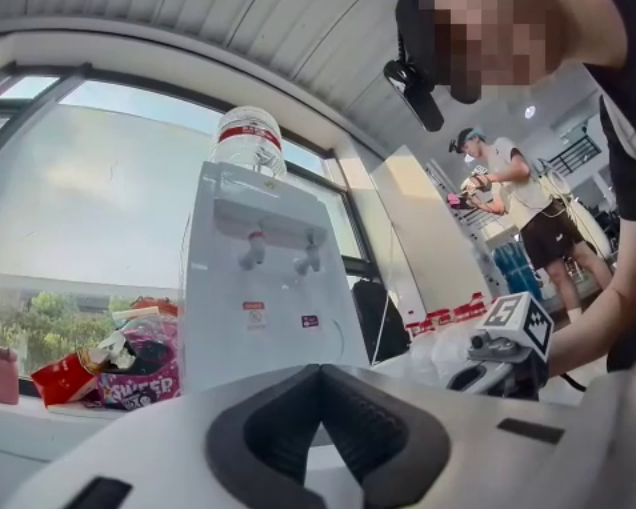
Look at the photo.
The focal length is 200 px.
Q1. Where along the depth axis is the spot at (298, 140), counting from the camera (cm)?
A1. 197.3 centimetres

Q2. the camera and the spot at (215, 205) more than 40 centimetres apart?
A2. no

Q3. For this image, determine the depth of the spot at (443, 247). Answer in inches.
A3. 45.8 inches

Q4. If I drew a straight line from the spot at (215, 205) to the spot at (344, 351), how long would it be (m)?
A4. 0.324 metres

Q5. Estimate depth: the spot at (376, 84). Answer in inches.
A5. 72.2 inches

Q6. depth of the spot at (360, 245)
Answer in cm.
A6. 162.0 centimetres

